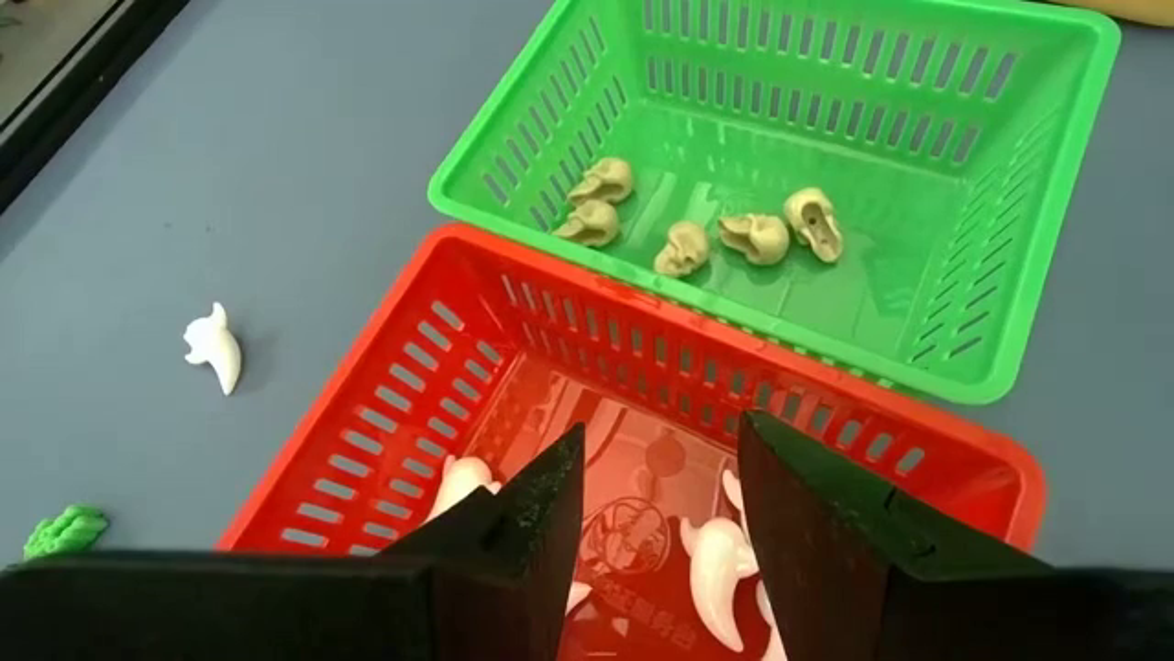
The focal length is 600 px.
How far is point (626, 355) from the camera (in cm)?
17.1
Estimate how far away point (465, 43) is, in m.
0.290
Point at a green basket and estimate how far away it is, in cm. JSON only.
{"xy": [910, 103], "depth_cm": 19.1}
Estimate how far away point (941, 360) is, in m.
0.158
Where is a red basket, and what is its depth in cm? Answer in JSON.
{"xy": [510, 346], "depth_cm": 20.4}
